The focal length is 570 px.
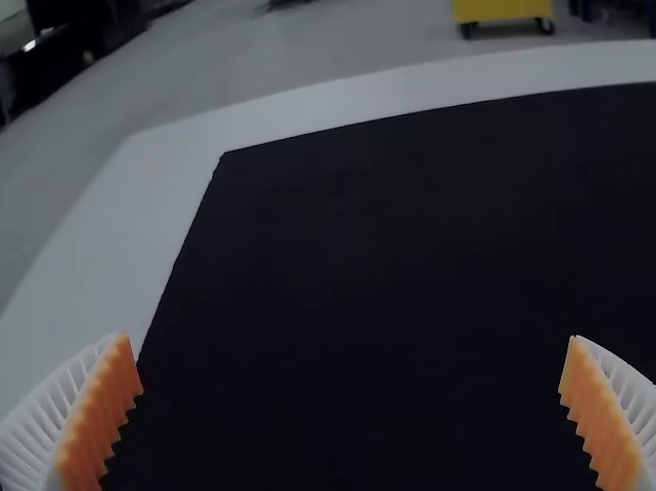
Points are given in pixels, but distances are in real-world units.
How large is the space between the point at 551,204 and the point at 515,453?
0.239 m

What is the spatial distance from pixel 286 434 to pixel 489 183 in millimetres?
289

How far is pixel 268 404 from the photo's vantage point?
1.115ft

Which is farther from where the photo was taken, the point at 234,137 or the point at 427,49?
the point at 427,49

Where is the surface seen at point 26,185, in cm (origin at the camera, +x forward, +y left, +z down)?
(356.7, 222.3, -44.5)

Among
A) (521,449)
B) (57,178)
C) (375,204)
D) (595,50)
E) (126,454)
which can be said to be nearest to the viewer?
(521,449)

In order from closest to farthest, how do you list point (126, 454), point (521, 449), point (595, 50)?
point (521, 449) → point (126, 454) → point (595, 50)

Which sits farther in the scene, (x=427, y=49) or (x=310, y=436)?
(x=427, y=49)

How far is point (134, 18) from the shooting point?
7.563 metres

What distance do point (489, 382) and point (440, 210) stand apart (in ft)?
0.632

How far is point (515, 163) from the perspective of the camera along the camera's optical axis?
19.80 inches

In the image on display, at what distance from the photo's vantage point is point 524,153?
1.687ft

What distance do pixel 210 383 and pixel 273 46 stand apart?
14.897ft

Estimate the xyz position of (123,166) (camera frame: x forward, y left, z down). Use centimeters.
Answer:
(81.5, 31.7, -12.2)

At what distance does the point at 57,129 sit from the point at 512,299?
5179 millimetres

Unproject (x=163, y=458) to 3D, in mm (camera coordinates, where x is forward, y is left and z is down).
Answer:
(319, 105, 132)

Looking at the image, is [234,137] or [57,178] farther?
[57,178]

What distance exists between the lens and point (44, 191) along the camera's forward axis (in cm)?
330.0

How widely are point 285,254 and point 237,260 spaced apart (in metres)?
0.045

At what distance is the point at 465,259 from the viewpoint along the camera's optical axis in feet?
1.329

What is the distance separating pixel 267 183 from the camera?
59.4 centimetres

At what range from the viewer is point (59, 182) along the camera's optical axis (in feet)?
10.948

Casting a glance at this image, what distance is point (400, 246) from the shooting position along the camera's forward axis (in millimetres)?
440
